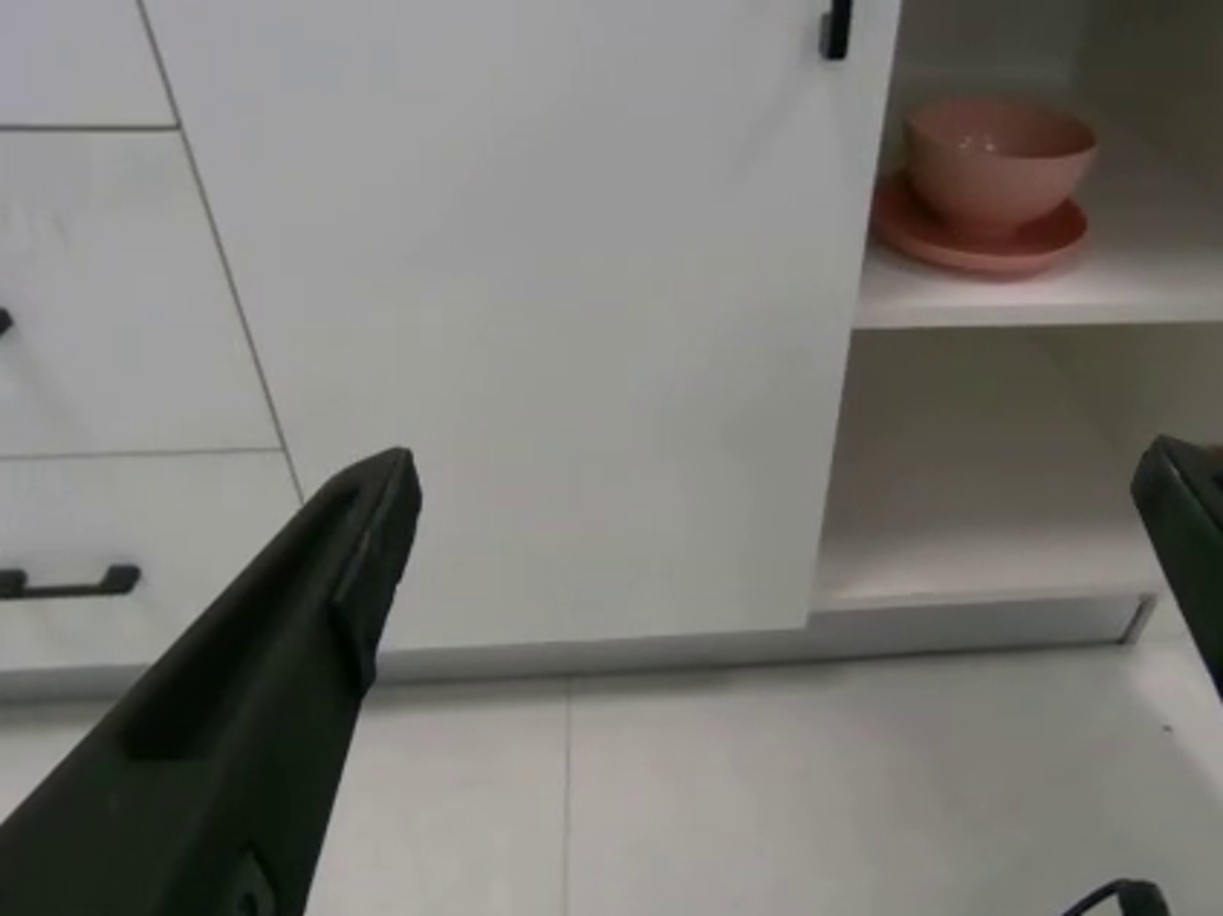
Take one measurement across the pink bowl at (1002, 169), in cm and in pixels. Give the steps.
Actual size ≈ 12.7 cm
Opposite edges: (909, 169), (1088, 169)
Size in pixels = 1088 - 909 = 179 px
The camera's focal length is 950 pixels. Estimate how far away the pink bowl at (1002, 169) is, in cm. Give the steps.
Depth = focal length * actual size / size in pixels = 950 * 12.7 / 179 = 67.4 cm
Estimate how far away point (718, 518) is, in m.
0.721
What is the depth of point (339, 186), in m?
0.531
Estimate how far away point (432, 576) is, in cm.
72.2
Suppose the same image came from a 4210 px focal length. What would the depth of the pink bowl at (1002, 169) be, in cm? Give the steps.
Depth = focal length * actual size / size in pixels = 4210 * 12.7 / 179 = 298.7 cm
